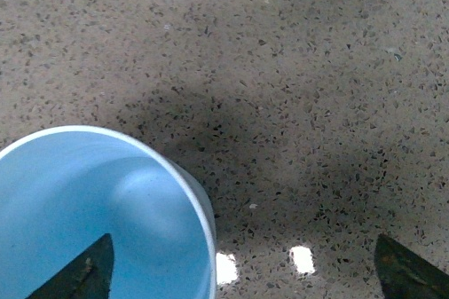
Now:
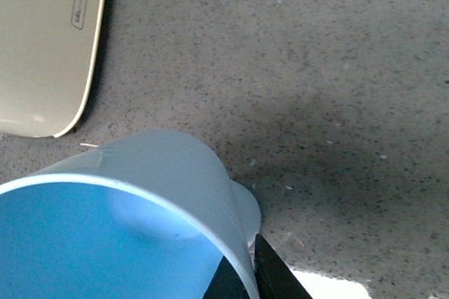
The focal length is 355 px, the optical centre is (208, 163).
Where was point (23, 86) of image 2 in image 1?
out of view
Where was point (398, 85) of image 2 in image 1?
out of view
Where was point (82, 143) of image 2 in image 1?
out of view
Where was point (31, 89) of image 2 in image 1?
out of view
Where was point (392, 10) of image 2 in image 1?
out of view
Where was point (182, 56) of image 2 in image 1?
out of view
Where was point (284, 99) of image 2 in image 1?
out of view
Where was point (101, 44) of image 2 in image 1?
out of view
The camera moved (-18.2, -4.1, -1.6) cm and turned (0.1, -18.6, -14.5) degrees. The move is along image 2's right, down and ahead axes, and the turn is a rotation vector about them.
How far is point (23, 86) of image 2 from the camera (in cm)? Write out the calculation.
In image 1: out of view, so can't triangulate
Depth by eye ≈ 27.6 cm
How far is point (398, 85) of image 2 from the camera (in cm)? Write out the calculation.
In image 1: out of view, so can't triangulate
Depth by eye ≈ 23.7 cm
